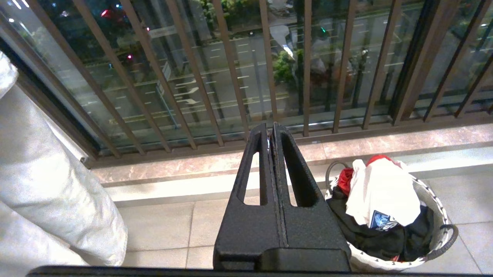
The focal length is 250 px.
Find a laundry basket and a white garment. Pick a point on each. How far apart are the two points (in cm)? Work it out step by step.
Laundry basket: pixel (365, 262), depth ≈ 79.1 cm
White garment: pixel (382, 198), depth ≈ 74.0 cm
Offset across the image ≈ 21.9 cm
Depth offset = 79.1 - 74.0 = 5.1 cm
Total distance = sqrt(offset across the image^2 + depth offset^2) = sqrt(21.9^2 + 5.1^2) = 22.5 cm
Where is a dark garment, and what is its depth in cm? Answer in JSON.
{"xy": [403, 241], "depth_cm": 78.5}
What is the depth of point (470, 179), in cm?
118.6
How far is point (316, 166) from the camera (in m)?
1.134
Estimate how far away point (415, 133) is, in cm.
108.5
